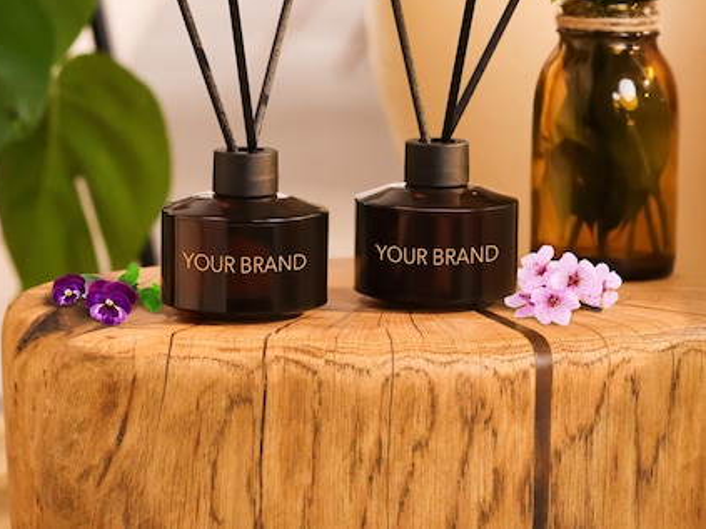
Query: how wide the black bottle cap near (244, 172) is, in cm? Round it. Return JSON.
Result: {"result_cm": 3}
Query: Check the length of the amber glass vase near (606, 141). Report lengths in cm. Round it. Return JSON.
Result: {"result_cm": 14}
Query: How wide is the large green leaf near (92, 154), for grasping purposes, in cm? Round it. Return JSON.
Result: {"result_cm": 12}
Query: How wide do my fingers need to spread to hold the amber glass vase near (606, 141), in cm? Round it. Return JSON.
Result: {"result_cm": 7}
